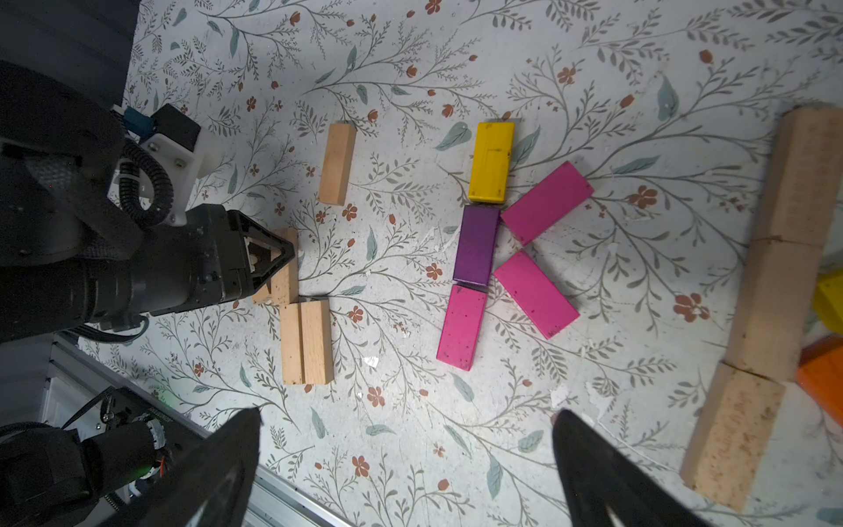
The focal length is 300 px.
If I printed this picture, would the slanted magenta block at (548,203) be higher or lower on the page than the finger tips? The slanted magenta block at (548,203) is higher in the picture.
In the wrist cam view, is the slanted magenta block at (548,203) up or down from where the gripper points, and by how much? Viewed through the wrist-mounted camera, the slanted magenta block at (548,203) is displaced vertically from the gripper's boresight by 2.3 cm up.
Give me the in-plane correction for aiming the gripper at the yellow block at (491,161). For the TCP to aim directly at the yellow block at (491,161), the required in-plane correction is 6.5 cm to the right and 4.7 cm up.
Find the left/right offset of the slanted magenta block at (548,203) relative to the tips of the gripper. Taken left-right from the claw, the slanted magenta block at (548,203) is located 10.4 cm to the right.
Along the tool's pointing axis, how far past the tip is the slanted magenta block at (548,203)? Depth-wise, along the approach, the slanted magenta block at (548,203) lies in front of the fingers by 15.5 cm.
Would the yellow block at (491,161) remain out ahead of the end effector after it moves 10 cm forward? yep
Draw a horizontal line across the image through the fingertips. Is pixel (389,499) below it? Yep.
